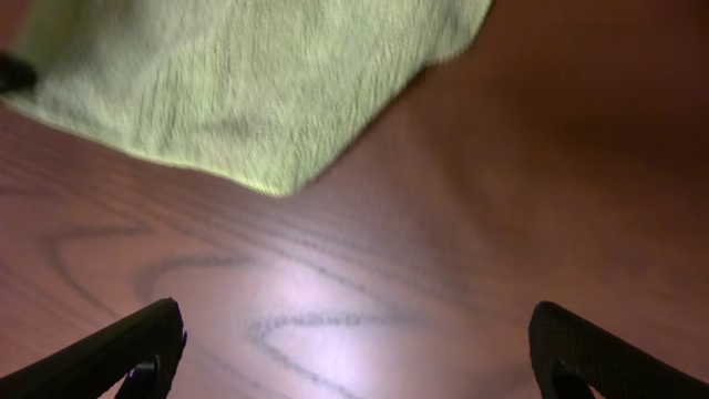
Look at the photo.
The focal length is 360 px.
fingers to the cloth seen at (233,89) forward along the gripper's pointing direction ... 16.3cm
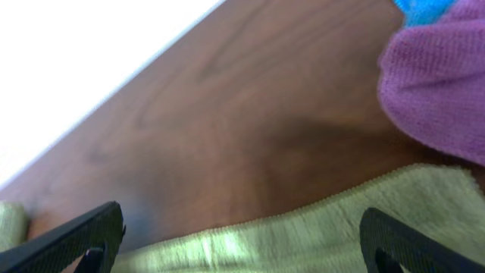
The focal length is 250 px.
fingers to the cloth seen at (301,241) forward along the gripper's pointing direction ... 2.9cm
